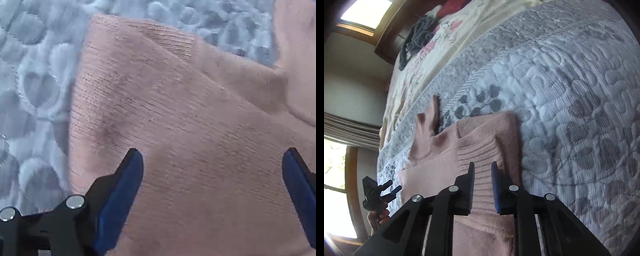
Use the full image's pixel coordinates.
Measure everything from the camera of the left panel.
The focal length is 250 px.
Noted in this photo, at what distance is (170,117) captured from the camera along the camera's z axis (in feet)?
0.474

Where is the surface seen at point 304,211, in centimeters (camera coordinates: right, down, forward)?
(5.4, 3.5, 8.3)

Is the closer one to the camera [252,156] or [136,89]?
[136,89]

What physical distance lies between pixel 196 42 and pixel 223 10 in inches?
2.19

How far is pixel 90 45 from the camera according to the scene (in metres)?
0.126

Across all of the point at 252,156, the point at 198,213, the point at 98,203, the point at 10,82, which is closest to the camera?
the point at 98,203

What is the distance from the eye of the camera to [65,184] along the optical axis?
12.5cm

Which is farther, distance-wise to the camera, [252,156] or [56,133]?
[252,156]

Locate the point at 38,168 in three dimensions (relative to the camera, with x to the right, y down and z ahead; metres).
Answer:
(-0.061, 0.022, 0.117)

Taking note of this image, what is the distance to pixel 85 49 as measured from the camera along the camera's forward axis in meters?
0.126

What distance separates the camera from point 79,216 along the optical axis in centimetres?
7.9

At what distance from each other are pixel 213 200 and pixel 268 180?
0.057 m

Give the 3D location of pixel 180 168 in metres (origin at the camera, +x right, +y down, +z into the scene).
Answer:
(0.013, 0.024, 0.150)

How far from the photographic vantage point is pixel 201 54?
0.169 metres

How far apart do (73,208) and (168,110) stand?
82mm

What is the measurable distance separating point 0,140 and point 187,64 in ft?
0.378

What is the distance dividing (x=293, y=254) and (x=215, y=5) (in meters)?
0.260

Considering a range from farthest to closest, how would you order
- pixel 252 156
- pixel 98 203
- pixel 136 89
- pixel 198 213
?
pixel 252 156, pixel 198 213, pixel 136 89, pixel 98 203

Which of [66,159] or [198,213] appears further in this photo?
[198,213]

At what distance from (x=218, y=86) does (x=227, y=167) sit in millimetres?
56

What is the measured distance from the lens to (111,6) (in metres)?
0.141

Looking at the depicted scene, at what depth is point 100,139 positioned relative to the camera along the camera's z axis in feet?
0.424

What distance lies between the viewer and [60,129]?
125 millimetres
